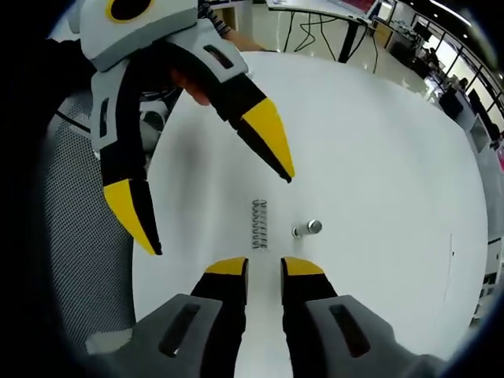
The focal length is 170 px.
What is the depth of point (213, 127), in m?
0.23
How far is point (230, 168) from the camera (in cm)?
20.3
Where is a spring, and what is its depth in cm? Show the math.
Location: (260, 205)
Opposite edges: (259, 199), (259, 248)
Apparent span = 248 - 199 = 49 px
Real span: about 5.4 cm
Depth = focal length * real span / apparent span = 170 * 5.4 / 49 = 18.7 cm
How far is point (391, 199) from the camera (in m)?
0.18
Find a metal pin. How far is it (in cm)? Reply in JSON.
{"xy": [312, 227], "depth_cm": 11.9}
